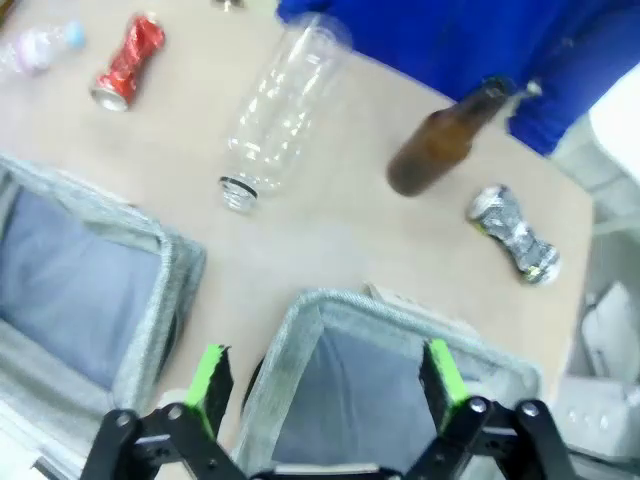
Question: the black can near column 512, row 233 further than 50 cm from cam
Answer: No.

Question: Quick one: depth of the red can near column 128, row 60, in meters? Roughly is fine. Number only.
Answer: 0.34

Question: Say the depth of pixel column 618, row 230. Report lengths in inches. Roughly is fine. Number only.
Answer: 53

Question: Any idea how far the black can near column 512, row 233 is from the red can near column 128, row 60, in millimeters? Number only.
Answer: 492

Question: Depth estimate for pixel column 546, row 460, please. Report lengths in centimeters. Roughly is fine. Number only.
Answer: 7

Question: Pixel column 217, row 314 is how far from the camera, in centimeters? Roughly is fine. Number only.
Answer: 36

